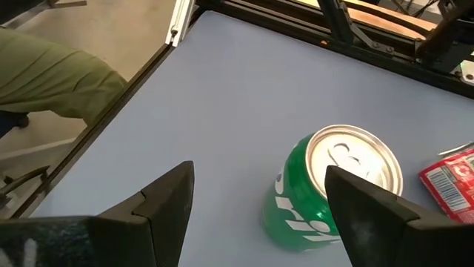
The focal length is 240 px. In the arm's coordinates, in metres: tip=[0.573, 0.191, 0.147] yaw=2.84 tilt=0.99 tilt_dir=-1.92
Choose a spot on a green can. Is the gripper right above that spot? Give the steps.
Green can: pixel (305, 194)
Where the gripper would land: (237, 241)
Offset right in the image: about 0.029 m
Offset up in the image: about 0.002 m
Image right, in the arm's axes = (cos(yaw), sin(yaw)) = (cos(2.84), sin(2.84)) = (-0.955, 0.297)
Image up, in the arm's axes = (-sin(yaw), cos(yaw)) = (-0.297, -0.955)
Move = offset right * image right + offset up * image up = 0.029 * (-0.955, 0.297) + 0.002 * (-0.297, -0.955) = (-0.028, 0.007) m
Goal = tip + move = (0.573, 0.191) + (-0.028, 0.007) = (0.545, 0.198) m
Length of the move = sqrt((-0.028)^2 + 0.007^2) = 0.029 m
Lined up (within 0.02 m)? 0.029 >= 0.02, so no
